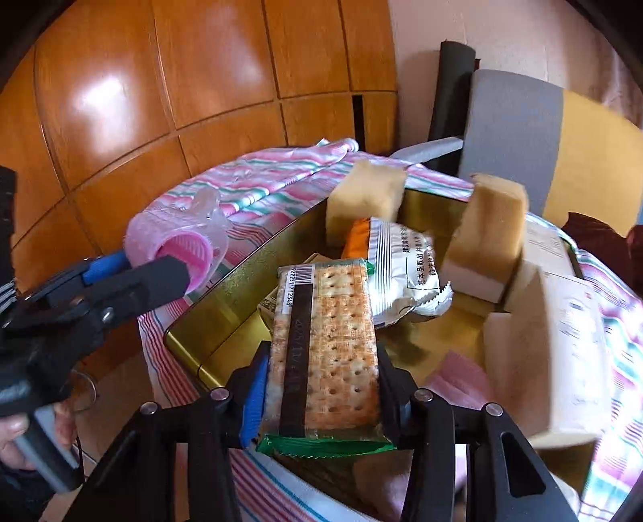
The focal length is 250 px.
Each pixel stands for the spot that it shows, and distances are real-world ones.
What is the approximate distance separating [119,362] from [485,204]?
1194mm

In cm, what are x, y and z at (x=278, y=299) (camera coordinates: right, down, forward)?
(-2.1, 0.9, 12.3)

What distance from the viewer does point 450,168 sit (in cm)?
81.2

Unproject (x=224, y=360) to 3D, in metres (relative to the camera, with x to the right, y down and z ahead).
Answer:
(-0.077, 0.063, 0.180)

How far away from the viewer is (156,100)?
44.4cm

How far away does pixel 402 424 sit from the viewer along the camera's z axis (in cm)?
6.4

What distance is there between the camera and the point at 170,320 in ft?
0.72

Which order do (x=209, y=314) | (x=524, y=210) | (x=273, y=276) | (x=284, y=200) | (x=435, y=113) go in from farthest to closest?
(x=435, y=113)
(x=284, y=200)
(x=273, y=276)
(x=209, y=314)
(x=524, y=210)

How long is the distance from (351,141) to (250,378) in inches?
24.16

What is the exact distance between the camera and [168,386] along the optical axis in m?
0.17

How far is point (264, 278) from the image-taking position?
8.25 inches

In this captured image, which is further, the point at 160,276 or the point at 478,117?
the point at 478,117

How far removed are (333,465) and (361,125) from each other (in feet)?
4.00

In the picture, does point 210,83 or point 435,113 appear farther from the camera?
point 435,113

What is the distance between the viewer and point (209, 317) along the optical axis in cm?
16.9

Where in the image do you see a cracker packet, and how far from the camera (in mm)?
(325, 353), 99 mm

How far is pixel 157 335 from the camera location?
0.21 metres

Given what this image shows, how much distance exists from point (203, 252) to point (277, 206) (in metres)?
0.29
